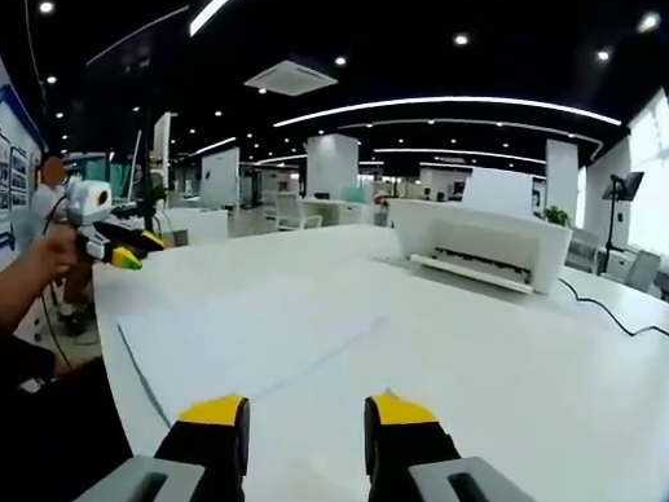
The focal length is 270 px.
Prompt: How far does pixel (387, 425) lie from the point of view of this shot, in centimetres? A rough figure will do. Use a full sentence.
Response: The distance from the camera to pixel (387, 425) is 8 cm.

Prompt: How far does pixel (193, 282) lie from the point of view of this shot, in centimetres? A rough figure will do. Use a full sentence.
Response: The distance from the camera to pixel (193, 282) is 43 cm.

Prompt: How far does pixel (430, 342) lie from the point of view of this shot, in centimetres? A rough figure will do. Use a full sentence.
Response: The distance from the camera to pixel (430, 342) is 29 cm.

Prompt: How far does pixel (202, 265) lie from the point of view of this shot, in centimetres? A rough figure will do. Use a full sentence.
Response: The distance from the camera to pixel (202, 265) is 54 cm.

